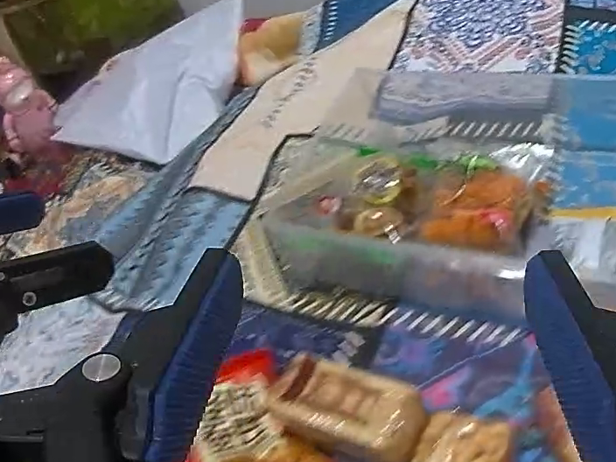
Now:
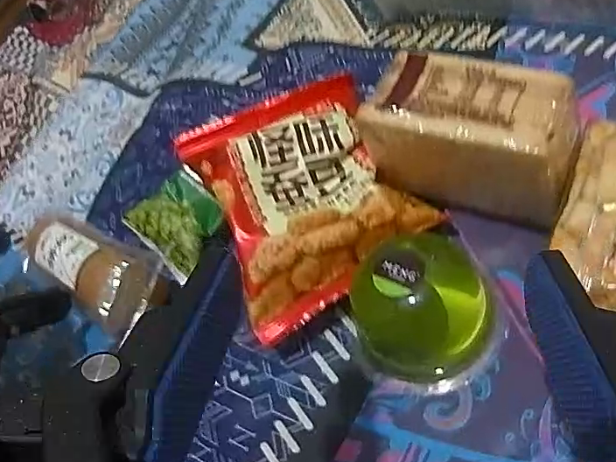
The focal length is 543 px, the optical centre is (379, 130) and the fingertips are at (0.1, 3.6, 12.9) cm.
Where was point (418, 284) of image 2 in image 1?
out of view
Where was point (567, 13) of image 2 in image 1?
[447, 298]
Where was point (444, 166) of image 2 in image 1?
[325, 438]
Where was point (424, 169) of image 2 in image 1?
[314, 436]
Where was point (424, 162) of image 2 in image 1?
[313, 433]
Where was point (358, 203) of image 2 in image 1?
[267, 452]
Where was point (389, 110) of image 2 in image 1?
[287, 402]
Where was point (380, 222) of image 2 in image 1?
out of view
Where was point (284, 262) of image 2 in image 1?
out of view
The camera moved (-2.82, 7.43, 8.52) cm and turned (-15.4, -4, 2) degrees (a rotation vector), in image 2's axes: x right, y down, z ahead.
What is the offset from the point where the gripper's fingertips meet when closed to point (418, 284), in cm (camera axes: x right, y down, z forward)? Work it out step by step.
Match in image 1: out of view, so can't triangulate
Depth ≈ 16.0 cm
Right of the camera ≈ 1.2 cm
Down from the camera ≈ 4.7 cm
Offset = (right, down, depth) − fingertips = (1.2, 4.7, 16.0) − (0.1, 3.6, 12.9) = (1.1, 1.1, 3.1) cm
Between the fingers? no
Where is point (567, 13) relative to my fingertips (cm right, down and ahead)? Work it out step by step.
Match in image 1: (447, 298)
Lens distortion: too large to triangulate
Depth ≈ 25.7 cm
Right of the camera ≈ 9.4 cm
Down from the camera ≈ -5.9 cm
Offset = (right, down, depth) − fingertips = (9.4, -5.9, 25.7) − (0.1, 3.6, 12.9) = (9.3, -9.5, 12.8) cm
Between the fingers? no
